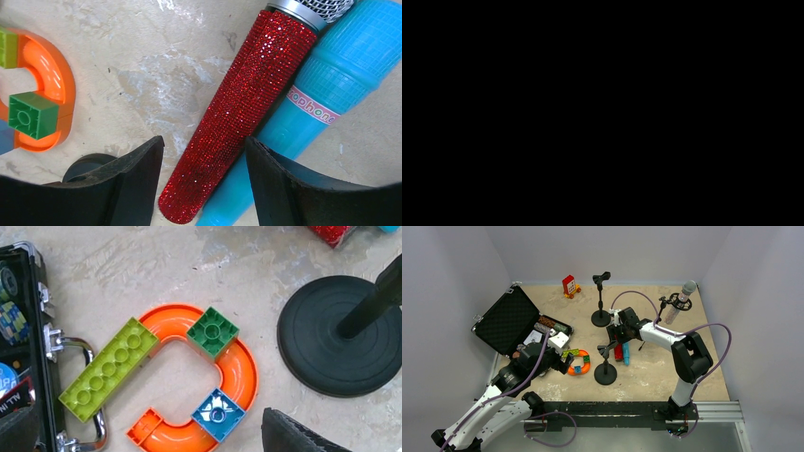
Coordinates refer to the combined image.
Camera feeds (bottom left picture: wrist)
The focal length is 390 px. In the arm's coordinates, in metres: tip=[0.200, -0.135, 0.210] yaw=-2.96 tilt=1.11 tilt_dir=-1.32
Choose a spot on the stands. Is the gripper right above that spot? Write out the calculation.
Stands: at (343, 336)
Going straight down, the gripper lands at: (186, 438)
Error right in the picture ≈ 0.135 m
Error up in the picture ≈ 0.085 m
Picture right, in the arm's axes = (cos(yaw), sin(yaw)) = (cos(-2.96), sin(-2.96)) = (-0.984, -0.181)
Picture up, in the arm's axes = (-sin(yaw), cos(yaw)) = (0.181, -0.984)
Move = error right * picture right + error up * picture up = 0.135 * (-0.984, -0.181) + 0.085 * (0.181, -0.984) = (-0.117, -0.108) m
Target = tip + move = (0.200, -0.135) + (-0.117, -0.108) = (0.083, -0.243) m
Length of the move = sqrt((-0.117)^2 + (-0.108)^2) = 0.159 m
Lined up (within 0.02 m)? 0.159 >= 0.02, so no
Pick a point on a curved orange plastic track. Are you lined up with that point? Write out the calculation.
Curved orange plastic track: at (244, 379)
Going straight down, the gripper lands at: (186, 438)
Error right in the picture ≈ 0.052 m
Error up in the picture ≈ 0.049 m
Picture right, in the arm's axes = (cos(yaw), sin(yaw)) = (cos(-2.96), sin(-2.96)) = (-0.984, -0.181)
Picture up, in the arm's axes = (-sin(yaw), cos(yaw)) = (0.181, -0.984)
Move = error right * picture right + error up * picture up = 0.052 * (-0.984, -0.181) + 0.049 * (0.181, -0.984) = (-0.042, -0.058) m
Target = tip + move = (0.200, -0.135) + (-0.042, -0.058) = (0.158, -0.193) m
Length of the move = sqrt((-0.042)^2 + (-0.058)^2) = 0.072 m
Lined up (within 0.02 m)? 0.072 >= 0.02, so no
